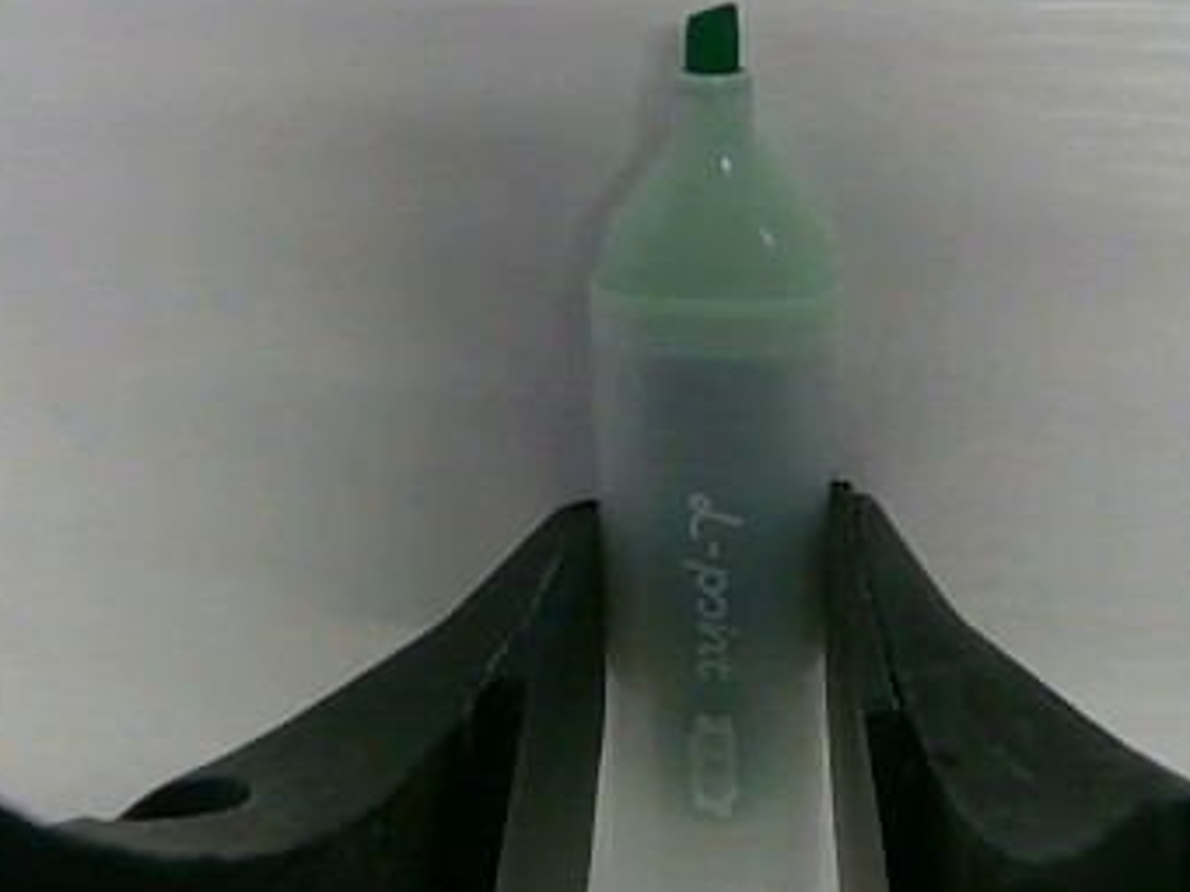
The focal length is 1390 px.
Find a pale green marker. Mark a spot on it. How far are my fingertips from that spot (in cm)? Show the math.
Where the fingertips would meet: pixel (717, 535), depth ≈ 14.9 cm
Pale green marker: pixel (715, 295), depth ≈ 13.1 cm
Ahead = object depth − fingertip depth = 13.1 − 14.9 = -1.8 cm
Right of the fingertips ≈ 0.0 cm
Down from the fingertips ≈ -2.5 cm
Total distance = √(ahead² + right² + down²) = √((-1.8)² + 0.0² + (-2.5)²) = 3.1 cm
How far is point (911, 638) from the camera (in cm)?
10.2
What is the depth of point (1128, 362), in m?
0.14
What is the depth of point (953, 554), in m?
0.15
